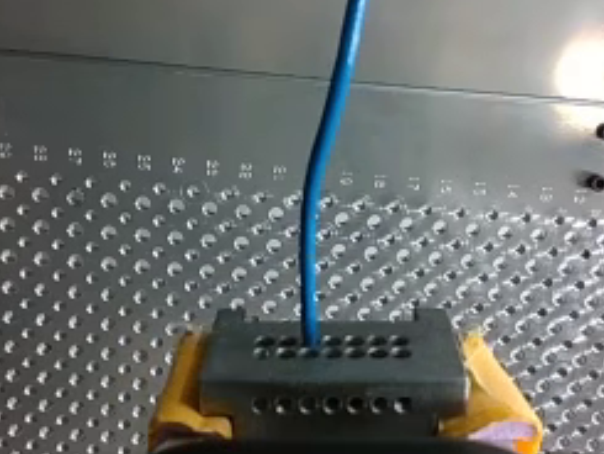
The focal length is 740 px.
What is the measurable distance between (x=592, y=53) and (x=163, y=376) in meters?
0.324

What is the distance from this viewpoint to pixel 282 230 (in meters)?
0.450

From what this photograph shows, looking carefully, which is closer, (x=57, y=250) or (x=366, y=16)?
(x=366, y=16)

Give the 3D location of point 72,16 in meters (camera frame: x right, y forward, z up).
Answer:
(-0.126, 0.419, 0.116)

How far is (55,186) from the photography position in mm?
445

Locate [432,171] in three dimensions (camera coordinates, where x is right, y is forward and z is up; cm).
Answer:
(7.7, 43.9, 3.3)

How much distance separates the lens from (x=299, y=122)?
0.432m

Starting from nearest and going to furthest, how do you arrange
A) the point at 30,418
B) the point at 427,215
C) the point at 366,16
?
the point at 366,16 < the point at 427,215 < the point at 30,418

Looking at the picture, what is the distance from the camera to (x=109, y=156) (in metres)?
0.440

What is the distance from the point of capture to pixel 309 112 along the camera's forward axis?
16.96 inches

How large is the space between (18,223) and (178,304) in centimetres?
10.7

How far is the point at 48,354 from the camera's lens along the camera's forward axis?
1.558ft

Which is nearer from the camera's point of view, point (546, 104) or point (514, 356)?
point (546, 104)

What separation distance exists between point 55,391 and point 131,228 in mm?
124

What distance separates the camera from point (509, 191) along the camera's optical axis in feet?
1.448

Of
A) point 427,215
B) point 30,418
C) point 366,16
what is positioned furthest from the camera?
point 30,418

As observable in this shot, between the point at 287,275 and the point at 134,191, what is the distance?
0.343 ft

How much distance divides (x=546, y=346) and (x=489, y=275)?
0.062 metres

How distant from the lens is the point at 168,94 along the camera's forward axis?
430 millimetres

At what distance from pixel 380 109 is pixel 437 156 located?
44mm

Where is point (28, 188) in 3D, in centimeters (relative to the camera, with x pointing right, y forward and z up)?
(-16.2, 44.6, 2.2)

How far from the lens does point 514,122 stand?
430 millimetres

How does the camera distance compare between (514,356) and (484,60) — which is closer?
(484,60)
